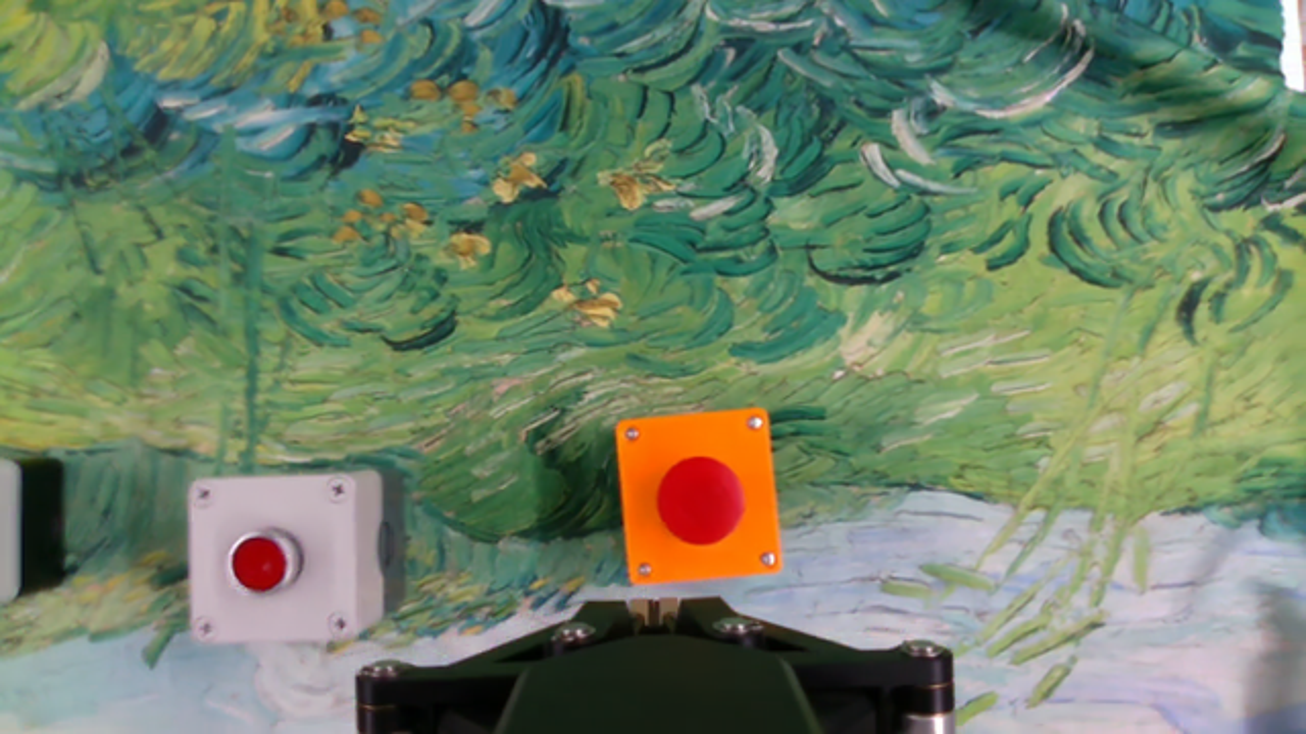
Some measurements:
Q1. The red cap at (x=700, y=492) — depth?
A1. ~41.2 centimetres

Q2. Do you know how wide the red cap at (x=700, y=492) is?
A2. ~3.8 centimetres

